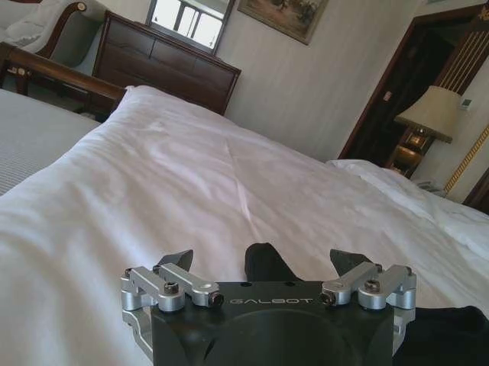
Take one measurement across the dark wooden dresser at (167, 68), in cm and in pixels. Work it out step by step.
Physical size ≈ 112.4 cm
Endpoints: (100, 43), (230, 93)
Apparent size = √((230 - 100)² + (93 - 43)²) = 139 px
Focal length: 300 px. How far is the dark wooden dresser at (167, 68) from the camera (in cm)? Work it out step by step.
Depth = focal length · physical size / apparent size = 300 · 112.4 / 139 = 242.6 cm
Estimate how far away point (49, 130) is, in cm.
90.2
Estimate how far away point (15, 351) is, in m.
0.178
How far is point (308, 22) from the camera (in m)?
3.025
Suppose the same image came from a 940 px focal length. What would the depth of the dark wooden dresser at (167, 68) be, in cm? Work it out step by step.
Depth = focal length · physical size / apparent size = 940 · 112.4 / 139 = 760.1 cm
